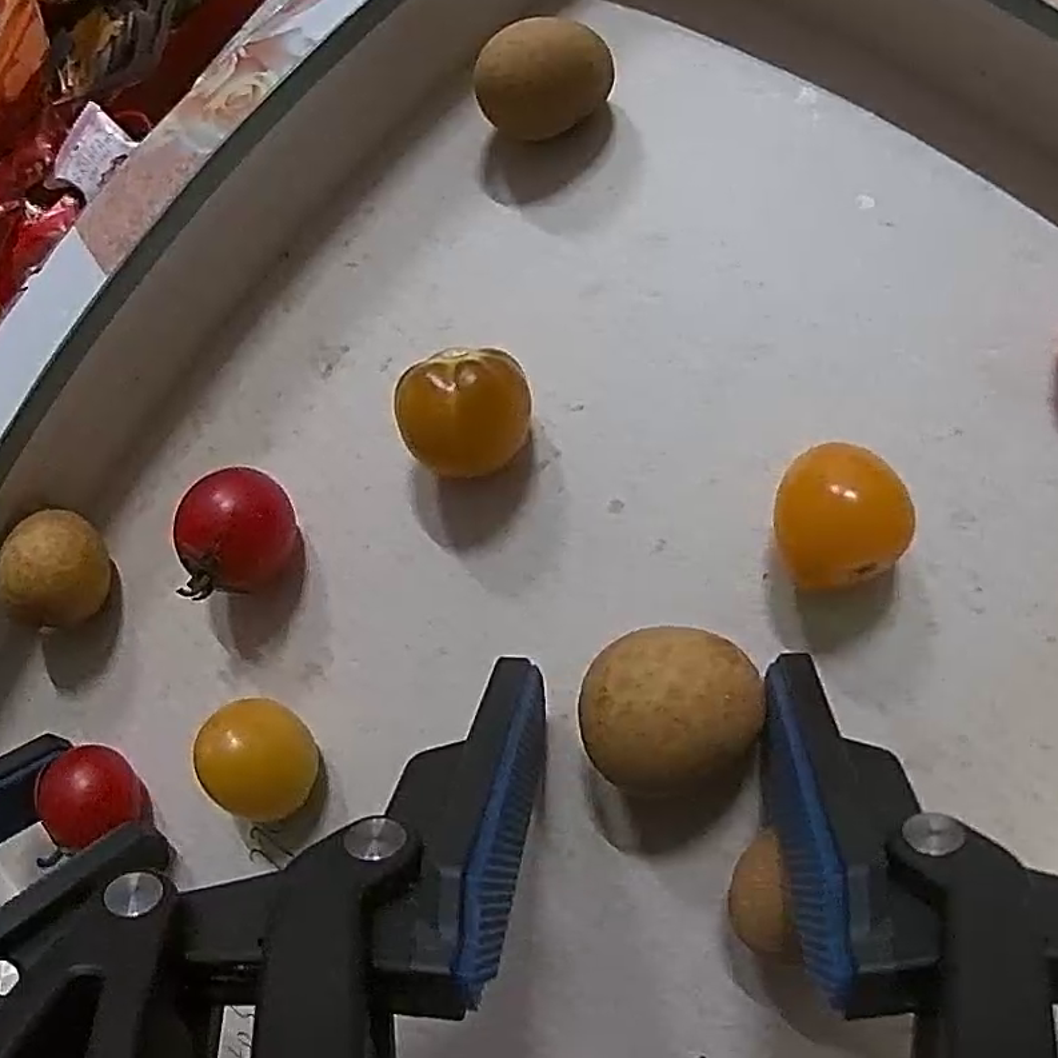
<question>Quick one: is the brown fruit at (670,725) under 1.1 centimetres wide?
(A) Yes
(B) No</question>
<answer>(B)</answer>
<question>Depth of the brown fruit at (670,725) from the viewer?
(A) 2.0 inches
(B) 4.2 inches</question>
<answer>(B)</answer>
